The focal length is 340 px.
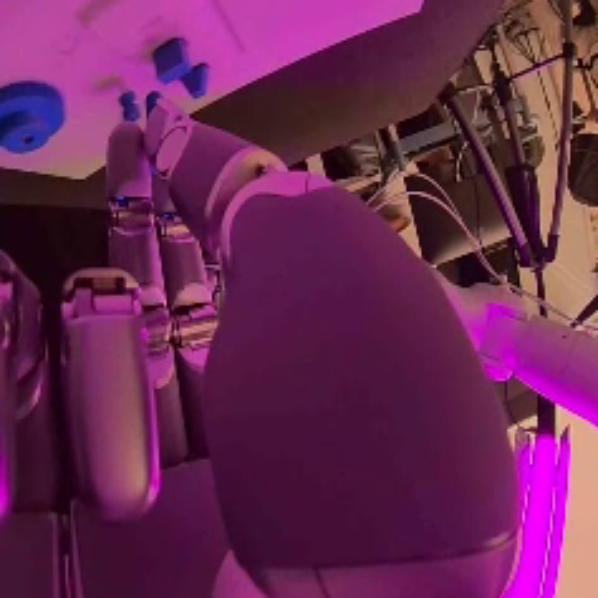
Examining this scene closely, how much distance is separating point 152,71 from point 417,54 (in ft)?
1.051

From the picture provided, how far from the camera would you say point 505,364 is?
46.1cm

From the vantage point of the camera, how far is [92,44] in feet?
0.505

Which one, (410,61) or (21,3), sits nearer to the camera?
(21,3)

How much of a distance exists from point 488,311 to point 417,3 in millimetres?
351

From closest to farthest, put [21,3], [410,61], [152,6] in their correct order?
1. [21,3]
2. [152,6]
3. [410,61]

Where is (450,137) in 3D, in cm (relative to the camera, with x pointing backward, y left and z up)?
(-135.1, -67.5, 54.1)

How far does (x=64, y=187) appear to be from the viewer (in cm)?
33.4

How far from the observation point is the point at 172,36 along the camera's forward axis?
0.580ft

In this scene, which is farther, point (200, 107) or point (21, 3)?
point (200, 107)

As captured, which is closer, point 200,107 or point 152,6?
point 152,6

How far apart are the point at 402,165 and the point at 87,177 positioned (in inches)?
46.95

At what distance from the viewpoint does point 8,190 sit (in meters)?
0.269

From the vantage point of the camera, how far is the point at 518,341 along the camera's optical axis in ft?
1.483

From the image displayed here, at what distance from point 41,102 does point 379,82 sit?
0.400 m

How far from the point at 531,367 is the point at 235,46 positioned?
50.6 centimetres

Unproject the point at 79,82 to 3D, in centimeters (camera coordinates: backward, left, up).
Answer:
(-17.9, 14.7, 11.8)

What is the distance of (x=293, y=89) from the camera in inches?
13.88

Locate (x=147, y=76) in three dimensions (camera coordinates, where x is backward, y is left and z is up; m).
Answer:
(-0.213, 0.110, 0.133)

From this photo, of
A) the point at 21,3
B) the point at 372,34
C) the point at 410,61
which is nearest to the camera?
the point at 21,3

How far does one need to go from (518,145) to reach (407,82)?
38.5 cm

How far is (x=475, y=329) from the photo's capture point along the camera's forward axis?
465mm

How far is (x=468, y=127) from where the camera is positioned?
618mm
